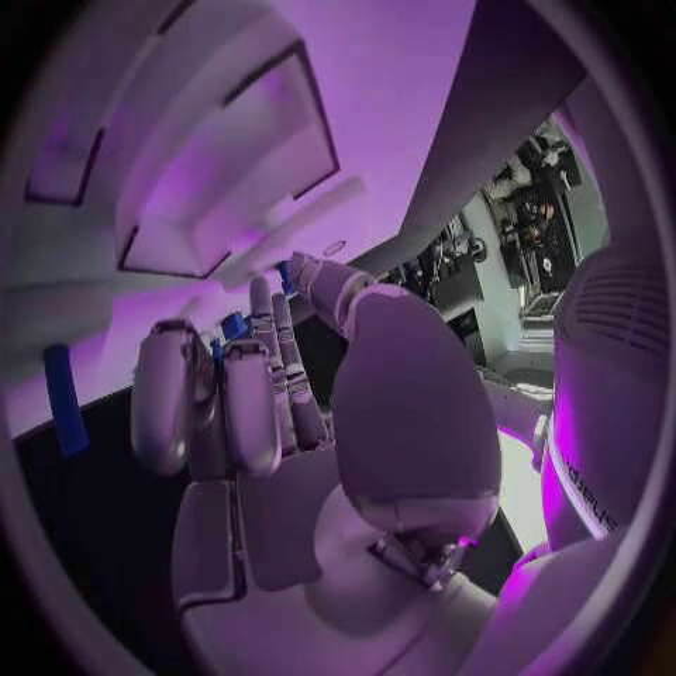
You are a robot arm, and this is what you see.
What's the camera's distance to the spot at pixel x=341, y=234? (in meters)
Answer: ~0.15 m
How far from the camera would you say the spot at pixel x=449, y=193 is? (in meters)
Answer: ~0.18 m
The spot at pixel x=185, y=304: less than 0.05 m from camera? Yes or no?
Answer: No
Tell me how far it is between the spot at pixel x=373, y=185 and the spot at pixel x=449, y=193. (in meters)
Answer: ~0.15 m
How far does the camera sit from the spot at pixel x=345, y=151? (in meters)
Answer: ~0.07 m
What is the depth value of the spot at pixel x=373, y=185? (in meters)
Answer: ~0.11 m
